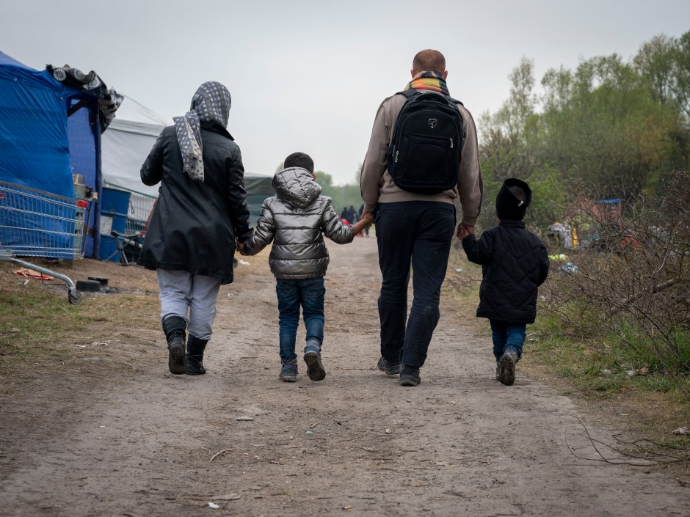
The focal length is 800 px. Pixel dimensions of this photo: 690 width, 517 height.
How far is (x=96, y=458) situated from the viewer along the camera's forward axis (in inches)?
148

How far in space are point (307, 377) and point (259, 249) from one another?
3.49 ft

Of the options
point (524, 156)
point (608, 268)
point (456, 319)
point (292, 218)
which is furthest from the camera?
point (524, 156)

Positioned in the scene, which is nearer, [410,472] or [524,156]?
[410,472]

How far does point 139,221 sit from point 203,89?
11122mm

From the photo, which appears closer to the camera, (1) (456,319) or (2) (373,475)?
(2) (373,475)

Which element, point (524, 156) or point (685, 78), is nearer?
point (524, 156)

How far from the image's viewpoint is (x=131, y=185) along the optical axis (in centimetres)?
2105

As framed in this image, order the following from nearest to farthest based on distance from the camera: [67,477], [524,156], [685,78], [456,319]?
[67,477] < [456,319] < [524,156] < [685,78]

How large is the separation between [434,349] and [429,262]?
7.52 feet

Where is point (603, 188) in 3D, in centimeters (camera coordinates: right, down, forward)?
(250, -68, 770)

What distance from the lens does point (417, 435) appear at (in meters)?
4.34

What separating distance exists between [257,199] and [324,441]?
1283 inches

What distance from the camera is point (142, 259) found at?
232 inches

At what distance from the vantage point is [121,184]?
20626 mm

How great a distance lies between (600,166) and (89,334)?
17.6ft

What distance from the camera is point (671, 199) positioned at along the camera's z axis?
6.45 metres

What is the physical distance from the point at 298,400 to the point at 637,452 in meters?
2.25

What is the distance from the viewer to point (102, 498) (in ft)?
10.5

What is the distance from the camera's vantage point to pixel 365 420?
4.70 meters

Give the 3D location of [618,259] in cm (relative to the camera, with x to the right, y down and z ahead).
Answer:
(244, 1, 710)

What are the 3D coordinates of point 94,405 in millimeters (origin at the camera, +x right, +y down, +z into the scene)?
(-1524, 892, 4844)

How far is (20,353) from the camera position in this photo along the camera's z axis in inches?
241
